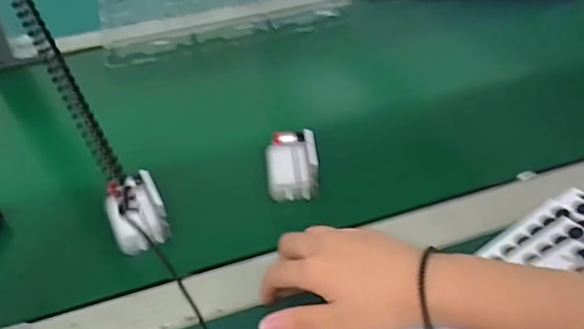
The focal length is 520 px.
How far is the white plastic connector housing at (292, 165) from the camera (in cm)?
48.4
